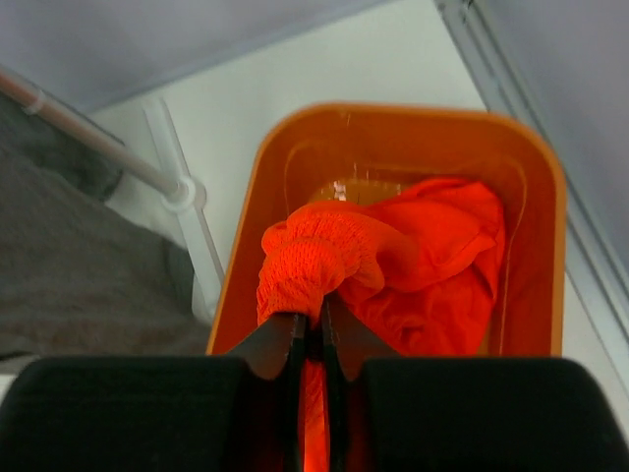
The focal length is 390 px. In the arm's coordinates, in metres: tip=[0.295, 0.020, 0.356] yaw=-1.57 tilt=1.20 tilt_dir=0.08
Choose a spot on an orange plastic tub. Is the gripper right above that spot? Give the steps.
Orange plastic tub: pixel (371, 149)
Where the gripper would land: (314, 290)
Offset right in the image ≈ 0.014 m
Offset up in the image ≈ 0.203 m
Image right, in the arm's axes = (cos(yaw), sin(yaw)) = (cos(-1.57), sin(-1.57)) = (0.001, -1.000)
Image up, in the arm's axes = (-sin(yaw), cos(yaw)) = (1.000, 0.001)
Move = offset right × image right + offset up × image up = 0.014 × (0.001, -1.000) + 0.203 × (1.000, 0.001) = (0.203, -0.014) m
Goal = tip + move = (0.295, 0.020) + (0.203, -0.014) = (0.498, 0.006) m
Length of the move = √(0.203² + (-0.014)²) = 0.203 m
Lined up (within 0.02 m)? 0.203 ≥ 0.02, so no
